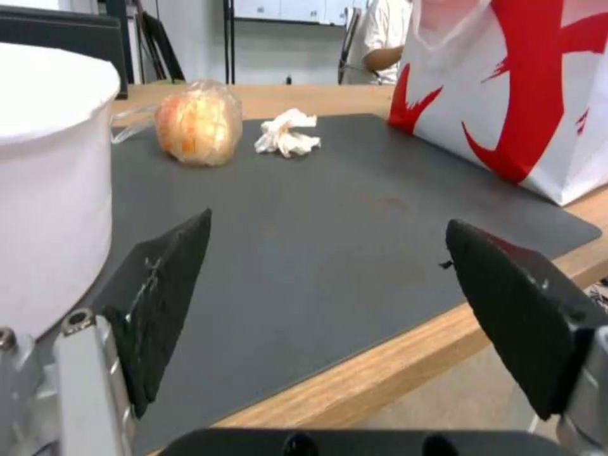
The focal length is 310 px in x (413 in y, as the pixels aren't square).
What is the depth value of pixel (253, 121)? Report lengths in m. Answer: I'd estimate 0.493 m.
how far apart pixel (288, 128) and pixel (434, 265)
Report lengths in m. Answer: The distance is about 0.235 m.
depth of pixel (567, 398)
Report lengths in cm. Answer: Somewhere near 7.6 cm.
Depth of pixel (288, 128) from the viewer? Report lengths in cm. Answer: The depth is 40.5 cm.
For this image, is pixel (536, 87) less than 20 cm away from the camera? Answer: No
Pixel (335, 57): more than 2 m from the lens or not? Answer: Yes
